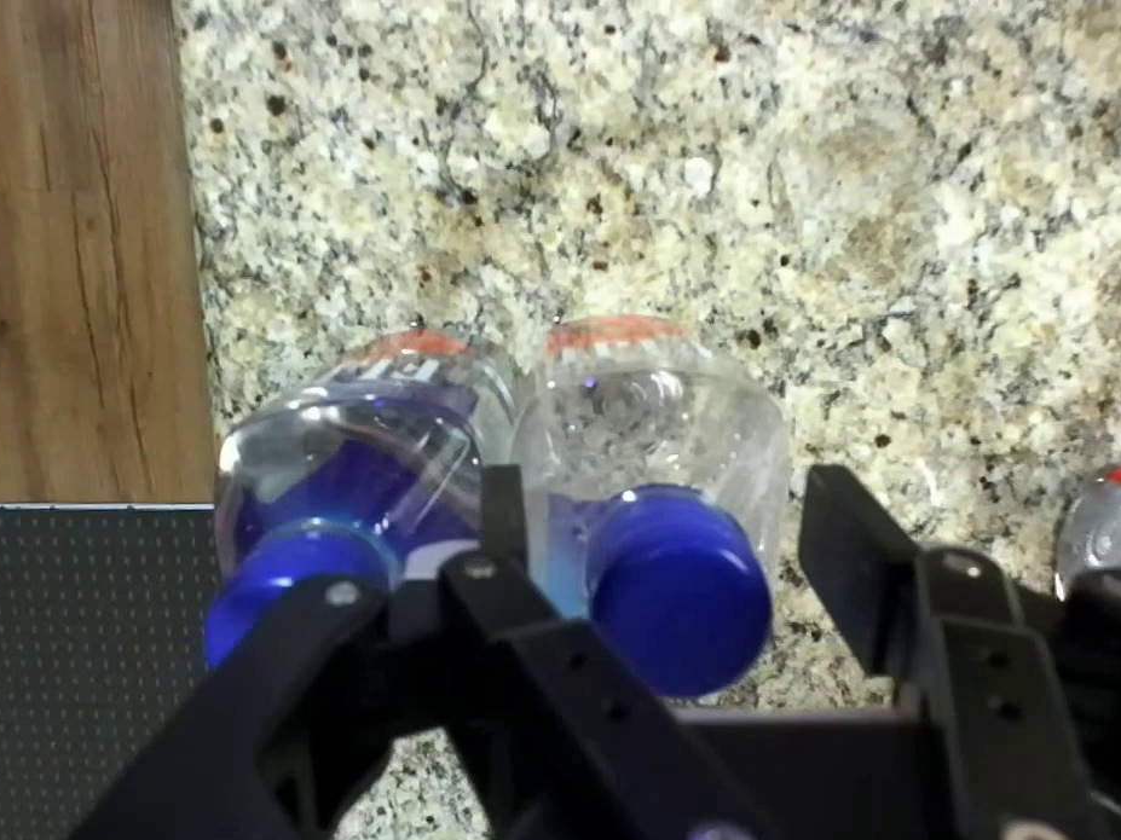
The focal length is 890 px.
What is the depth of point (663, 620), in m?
0.138
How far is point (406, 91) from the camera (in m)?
0.297
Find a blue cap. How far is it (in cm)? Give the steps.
Pixel: (674, 572)
Edge pixels: (612, 509), (745, 670)
Size in the image = sqrt((745 - 612)^2 + (670 - 509)^2) = 209 px
Actual size ≈ 3.3 cm
Distance from the camera = focal length * actual size / size in the image = 890 * 3.3 / 209 = 14.1 cm
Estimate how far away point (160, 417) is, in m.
1.239
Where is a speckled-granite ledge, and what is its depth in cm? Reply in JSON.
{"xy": [936, 195], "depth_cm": 29.5}
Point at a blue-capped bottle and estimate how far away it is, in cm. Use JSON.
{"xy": [652, 433], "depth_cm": 17.2}
